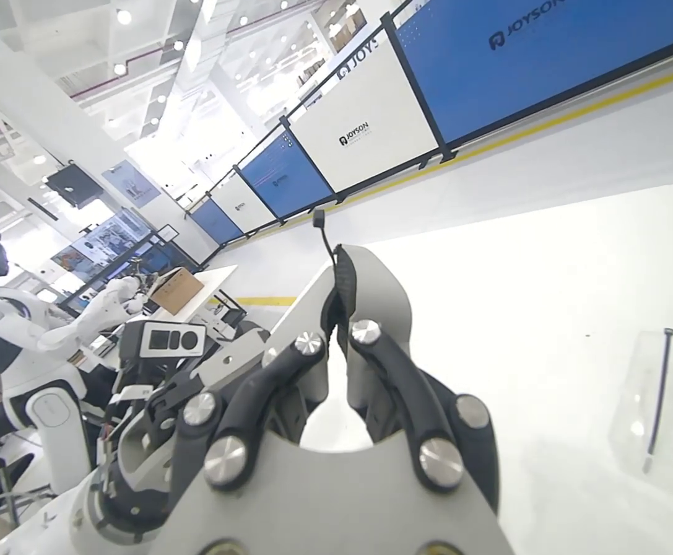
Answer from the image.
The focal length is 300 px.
Measured point to point, the surface at (269, 204) and the surface at (590, 301) are 4.04m apart.
The camera sees the surface at (293, 281) at a depth of 2.44m.
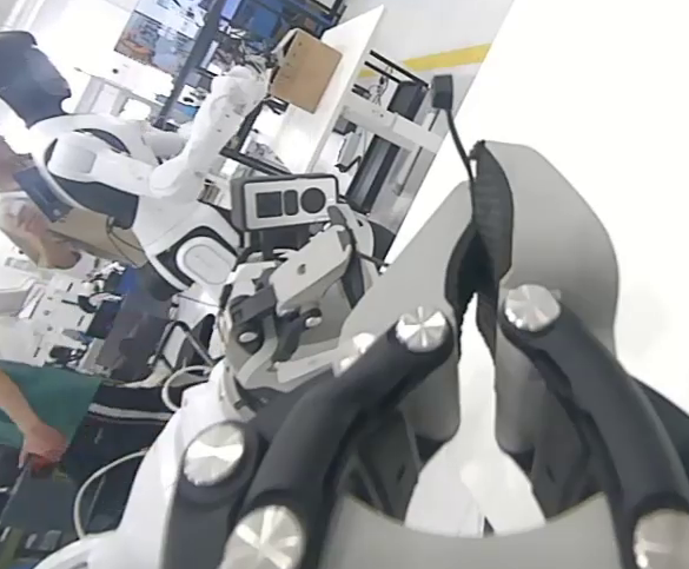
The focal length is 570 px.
Measured point to point, the surface at (305, 164) and the surface at (422, 335) are 1.58m apart.
The camera sees the surface at (185, 477) at a depth of 0.08m.
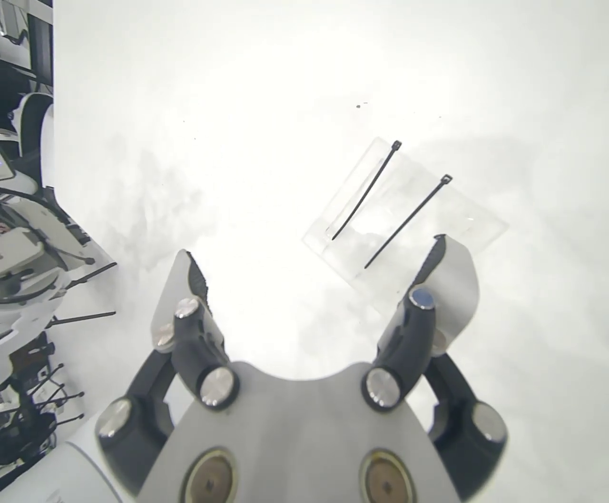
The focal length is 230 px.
Measured point to point, the surface at (392, 291) and the surface at (358, 63) are 0.19m apart.
The camera sees the surface at (358, 63) at a depth of 0.17m.
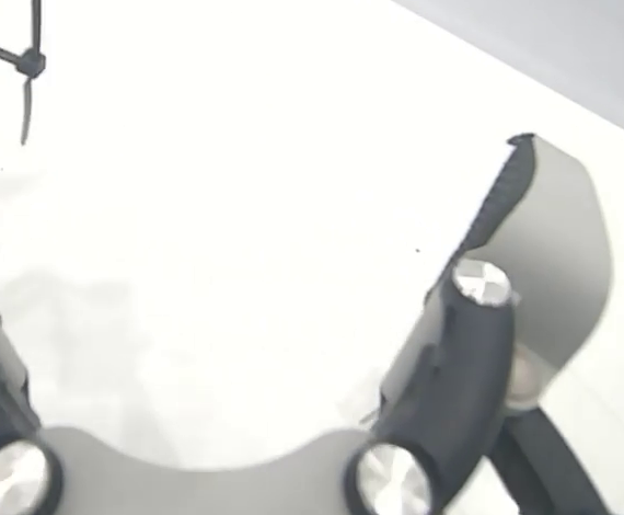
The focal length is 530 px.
Measured point to point, the surface at (218, 330) and the surface at (53, 264) are 0.10m apart.
The camera sees the surface at (549, 266) at a depth of 0.09m.
